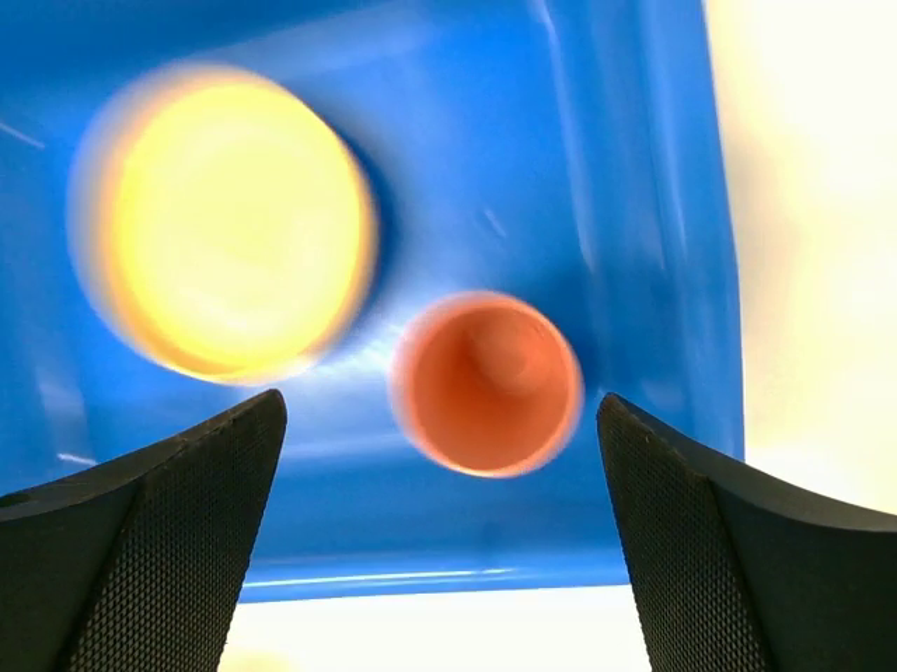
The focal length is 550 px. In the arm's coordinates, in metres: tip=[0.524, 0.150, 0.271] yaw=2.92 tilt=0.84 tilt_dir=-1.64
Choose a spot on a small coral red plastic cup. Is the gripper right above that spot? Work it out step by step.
Small coral red plastic cup: at (487, 378)
Spot straight below the gripper: (505, 349)
Offset right in the image ≈ -0.011 m
Offset up in the image ≈ -0.019 m
Image right, in the arm's axes = (cos(yaw), sin(yaw)) = (cos(2.92), sin(2.92)) = (-0.976, 0.220)
Image up, in the arm's axes = (-sin(yaw), cos(yaw)) = (-0.220, -0.976)
Move = offset right × image right + offset up × image up = -0.011 × (-0.976, 0.220) + (-0.019) × (-0.220, -0.976) = (0.015, 0.016) m
Target = tip + move = (0.524, 0.150) + (0.015, 0.016) = (0.539, 0.166) m
Distance to move = √(0.015² + 0.016²) = 0.022 m
Lined up (within 0.02 m)? 0.022 ≥ 0.02, so no
